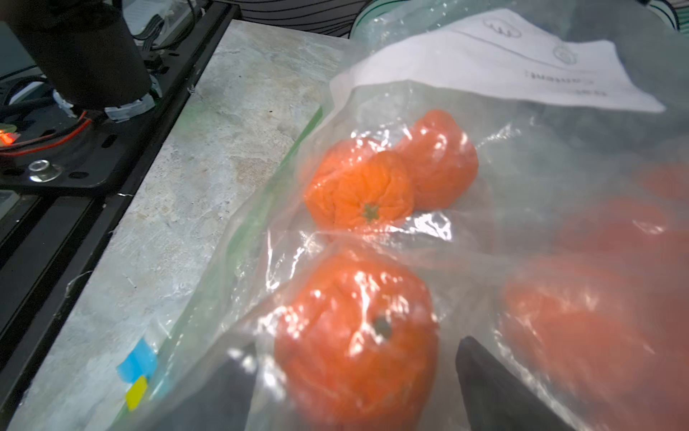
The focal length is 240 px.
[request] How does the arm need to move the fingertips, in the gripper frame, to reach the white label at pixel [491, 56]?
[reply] That's 68mm right, 99mm up and 77mm forward.
